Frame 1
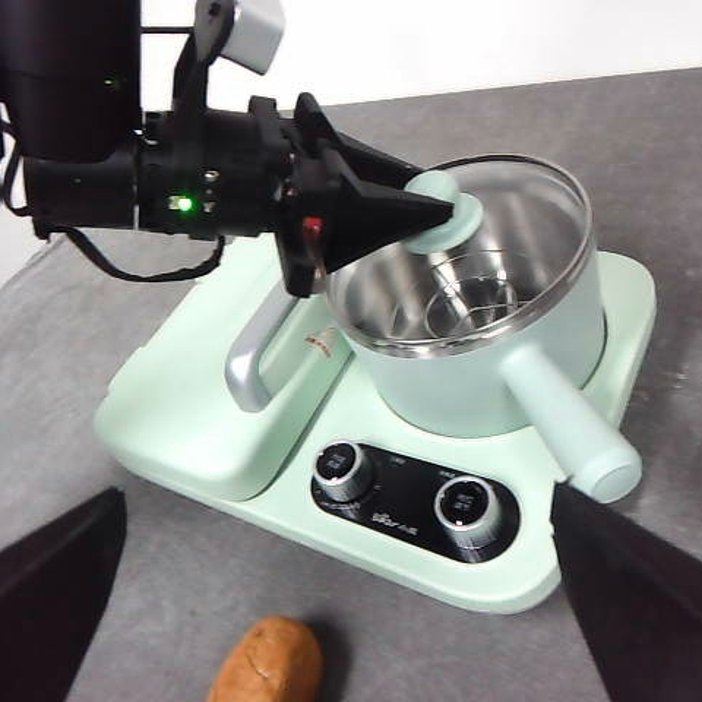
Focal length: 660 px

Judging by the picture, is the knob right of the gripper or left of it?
Right.
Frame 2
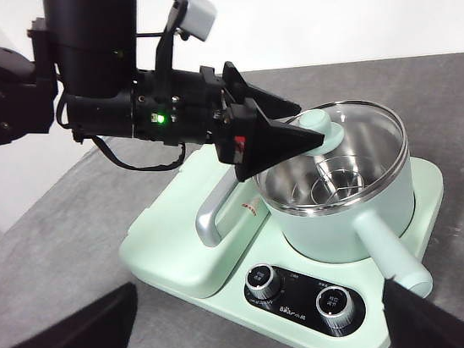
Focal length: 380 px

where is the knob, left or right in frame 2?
Right.
